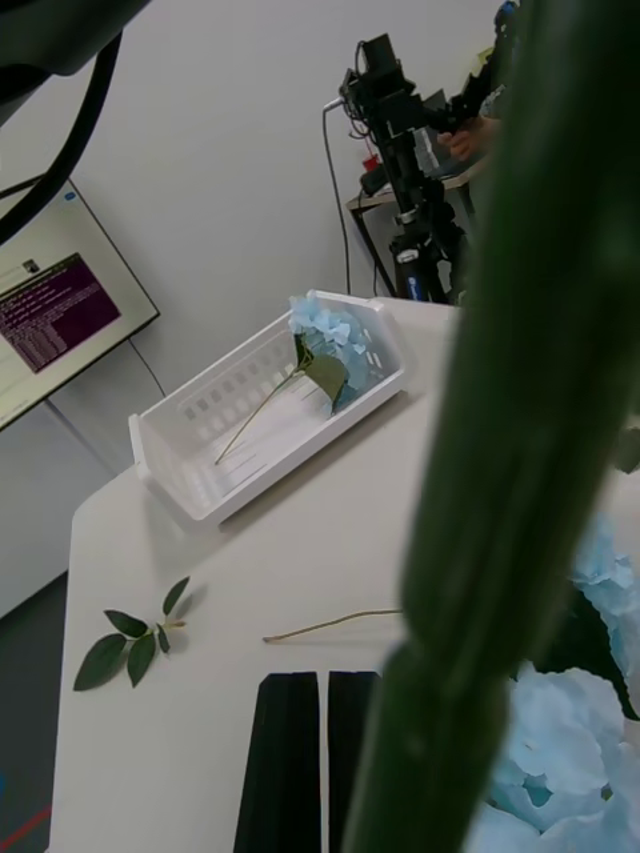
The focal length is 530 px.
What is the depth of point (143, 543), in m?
0.743
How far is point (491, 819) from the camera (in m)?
0.202
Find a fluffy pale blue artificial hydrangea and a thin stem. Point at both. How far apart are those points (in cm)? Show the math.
Fluffy pale blue artificial hydrangea: at (343, 336), depth ≈ 71.3 cm
Thin stem: at (363, 615), depth ≈ 44.3 cm
Difference across the image ≈ 28.3 cm
Depth difference = 71.3 - 44.3 = 27.0 cm
Straight-line distance = sqrt(difference across the image^2 + depth difference^2) = sqrt(28.3^2 + 27.0^2) = 39.1 cm
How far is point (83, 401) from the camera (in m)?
2.142
